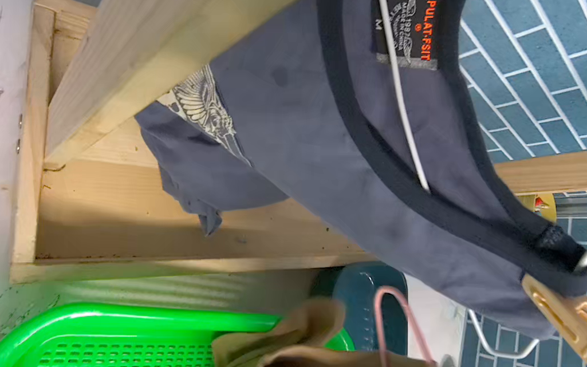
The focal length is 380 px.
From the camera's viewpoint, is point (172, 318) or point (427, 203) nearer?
point (427, 203)

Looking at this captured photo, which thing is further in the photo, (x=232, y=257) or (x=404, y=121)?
(x=232, y=257)

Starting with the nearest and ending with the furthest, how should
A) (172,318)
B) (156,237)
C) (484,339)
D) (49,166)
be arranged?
(172,318)
(49,166)
(156,237)
(484,339)

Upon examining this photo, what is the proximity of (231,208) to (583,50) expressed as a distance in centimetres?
47.2

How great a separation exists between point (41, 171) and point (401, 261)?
12.85 inches

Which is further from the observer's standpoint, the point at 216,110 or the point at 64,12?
the point at 64,12

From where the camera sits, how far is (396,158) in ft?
0.809

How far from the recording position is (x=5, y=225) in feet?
1.242

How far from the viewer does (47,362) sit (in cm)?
38.6

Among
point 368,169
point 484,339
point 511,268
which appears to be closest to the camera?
point 511,268

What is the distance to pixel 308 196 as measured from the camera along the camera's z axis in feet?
0.987

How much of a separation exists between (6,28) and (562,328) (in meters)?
0.502

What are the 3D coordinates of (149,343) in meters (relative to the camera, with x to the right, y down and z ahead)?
(-0.154, 0.162, 0.435)

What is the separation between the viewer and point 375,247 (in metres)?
0.277

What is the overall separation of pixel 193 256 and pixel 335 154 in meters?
0.245

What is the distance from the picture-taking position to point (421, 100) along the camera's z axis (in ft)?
0.768

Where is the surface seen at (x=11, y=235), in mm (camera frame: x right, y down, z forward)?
(-258, 44, 380)

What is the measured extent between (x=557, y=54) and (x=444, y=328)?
547mm

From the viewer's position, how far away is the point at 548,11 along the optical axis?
41.7cm

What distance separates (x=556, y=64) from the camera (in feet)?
1.588

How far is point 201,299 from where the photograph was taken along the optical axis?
478 millimetres

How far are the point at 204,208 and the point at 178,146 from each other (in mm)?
76

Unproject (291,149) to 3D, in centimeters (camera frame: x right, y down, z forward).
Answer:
(0.0, -2.3, 28.8)
